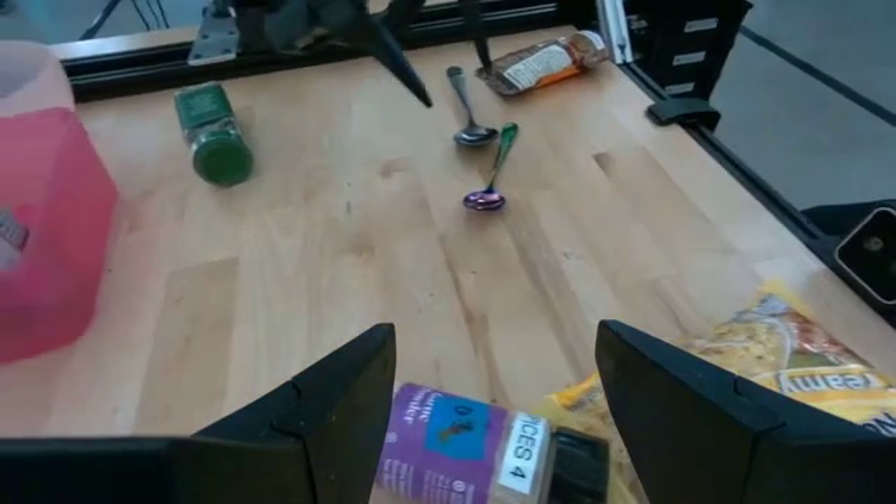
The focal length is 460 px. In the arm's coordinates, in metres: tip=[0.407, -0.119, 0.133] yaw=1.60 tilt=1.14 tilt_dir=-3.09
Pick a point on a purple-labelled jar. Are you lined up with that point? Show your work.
Purple-labelled jar: pixel (469, 447)
Where the gripper would land, going straight down: (488, 471)
Gap right in the image ≈ -0.008 m
Gap up in the image ≈ 0.009 m
Image right, in the arm's axes = (cos(yaw), sin(yaw)) = (cos(1.60), sin(1.60)) = (-0.029, 1.000)
Image up, in the arm's axes = (-sin(yaw), cos(yaw)) = (-1.000, -0.029)
Move = gap right × image right + gap up × image up = -0.008 × (-0.029, 1.000) + 0.009 × (-1.000, -0.029) = (-0.009, -0.008) m
New position = tip + move = (0.407, -0.119) + (-0.009, -0.008) = (0.398, -0.127) m
Length of the move = √((-0.009)² + (-0.008)²) = 0.012 m
Lined up (within 0.02 m)? 0.012 < 0.02, so yes
